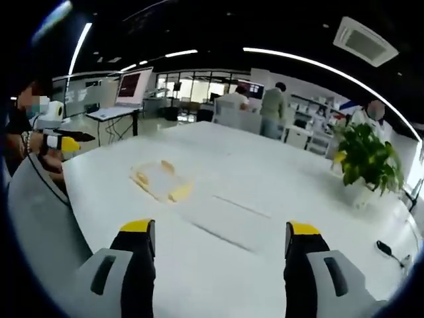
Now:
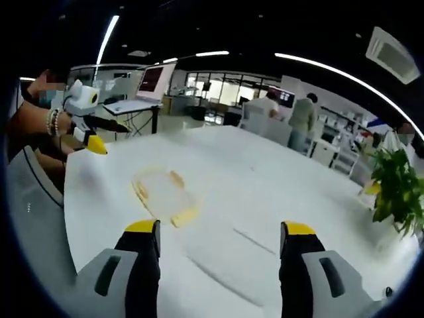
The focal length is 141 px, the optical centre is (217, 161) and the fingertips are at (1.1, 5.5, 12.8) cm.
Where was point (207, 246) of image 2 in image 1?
[202, 213]
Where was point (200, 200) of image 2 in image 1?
[191, 181]
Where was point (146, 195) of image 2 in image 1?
[146, 181]
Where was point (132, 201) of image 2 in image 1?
[133, 188]
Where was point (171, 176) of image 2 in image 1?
[162, 165]
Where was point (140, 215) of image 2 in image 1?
[143, 197]
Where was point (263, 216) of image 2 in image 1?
[245, 188]
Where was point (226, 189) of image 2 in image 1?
[210, 171]
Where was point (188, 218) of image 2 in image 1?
[184, 195]
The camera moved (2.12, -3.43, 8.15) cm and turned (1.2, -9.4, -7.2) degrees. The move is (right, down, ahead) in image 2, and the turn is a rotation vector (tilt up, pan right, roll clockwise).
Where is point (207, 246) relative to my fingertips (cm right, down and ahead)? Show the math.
Match in image 1: (202, 213)
Lens distortion: too large to triangulate
Depth ~ 21.3 cm
Right of the camera ~ -1.7 cm
Down from the camera ~ 15.0 cm
Offset = (right, down, depth) - fingertips = (-1.7, 15.0, 21.3) - (1.1, 5.5, 12.8) = (-2.8, 9.5, 8.5) cm
Between the fingers? no
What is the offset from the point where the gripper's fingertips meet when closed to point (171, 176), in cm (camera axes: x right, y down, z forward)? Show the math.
Match in image 1: (162, 165)
Lens distortion: too large to triangulate
Depth ~ 35.3 cm
Right of the camera ~ -12.1 cm
Down from the camera ~ 4.0 cm
Offset = (right, down, depth) - fingertips = (-12.1, 4.0, 35.3) - (1.1, 5.5, 12.8) = (-13.2, -1.5, 22.5) cm
Between the fingers? no
